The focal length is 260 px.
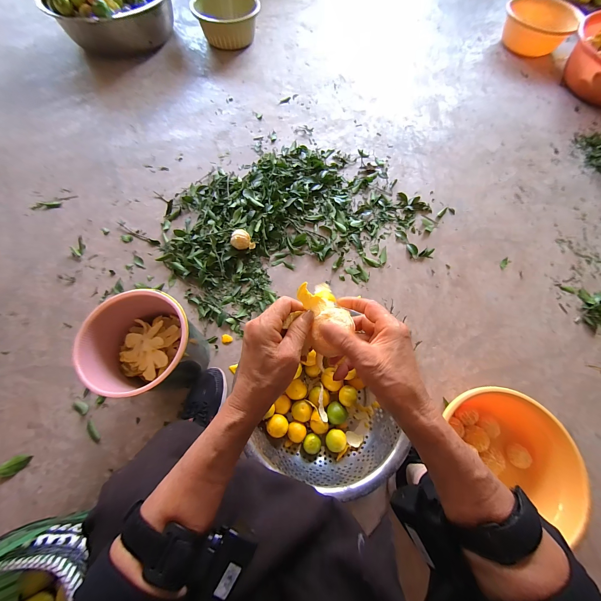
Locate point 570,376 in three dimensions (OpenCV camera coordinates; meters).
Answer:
(0.768, 0.217, 0.741)

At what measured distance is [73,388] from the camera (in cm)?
70.4

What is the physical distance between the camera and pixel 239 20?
1.273 m

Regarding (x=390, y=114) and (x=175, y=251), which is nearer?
(x=175, y=251)

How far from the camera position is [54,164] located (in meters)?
1.036

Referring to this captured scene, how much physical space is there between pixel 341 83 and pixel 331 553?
1.609m

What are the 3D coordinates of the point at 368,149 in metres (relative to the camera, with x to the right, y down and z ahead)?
(0.280, -0.618, 1.062)

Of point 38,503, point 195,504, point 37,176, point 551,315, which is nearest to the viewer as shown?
point 195,504

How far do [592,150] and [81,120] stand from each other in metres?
2.131

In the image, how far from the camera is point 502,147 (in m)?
1.077

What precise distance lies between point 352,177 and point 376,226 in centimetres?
24.2

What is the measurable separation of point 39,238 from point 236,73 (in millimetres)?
1110

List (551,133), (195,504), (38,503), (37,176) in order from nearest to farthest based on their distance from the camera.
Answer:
(195,504) < (38,503) < (37,176) < (551,133)

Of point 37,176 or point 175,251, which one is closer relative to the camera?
point 175,251

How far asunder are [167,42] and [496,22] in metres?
1.762

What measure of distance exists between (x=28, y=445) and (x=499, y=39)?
2.573 metres

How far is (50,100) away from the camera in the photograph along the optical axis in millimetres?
1149

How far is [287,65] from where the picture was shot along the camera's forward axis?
1.277 metres

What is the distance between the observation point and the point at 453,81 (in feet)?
4.083

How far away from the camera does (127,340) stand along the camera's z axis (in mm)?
632

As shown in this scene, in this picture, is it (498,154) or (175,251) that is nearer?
(175,251)

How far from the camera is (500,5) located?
1.492m

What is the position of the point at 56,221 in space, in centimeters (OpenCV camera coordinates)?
(-91.0, -29.4, 97.0)
